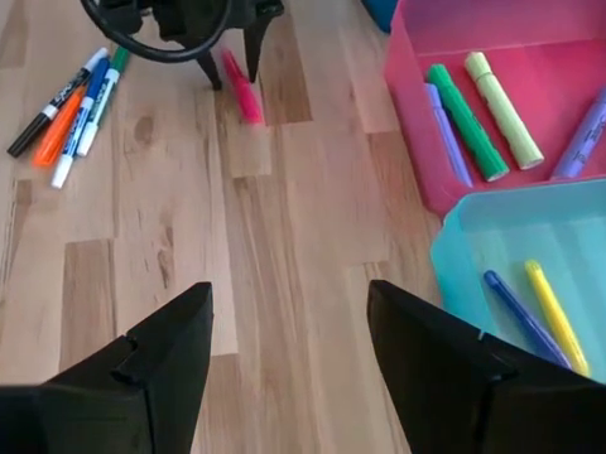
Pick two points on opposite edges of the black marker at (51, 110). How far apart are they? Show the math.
True span: about 13.3 cm
Edges: (12, 155), (106, 50)
Span in pixels = sqrt((106 - 12)^2 + (155 - 50)^2) = 141 px
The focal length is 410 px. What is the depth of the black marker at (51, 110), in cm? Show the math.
Distance from the camera = focal length * true span / span in pixels = 410 * 13.3 / 141 = 38.7 cm
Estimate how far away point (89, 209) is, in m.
0.341
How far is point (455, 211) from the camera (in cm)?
27.5
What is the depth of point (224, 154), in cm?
36.0
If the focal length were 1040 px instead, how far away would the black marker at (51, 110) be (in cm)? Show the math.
Distance from the camera = focal length * true span / span in pixels = 1040 * 13.3 / 141 = 98.1 cm
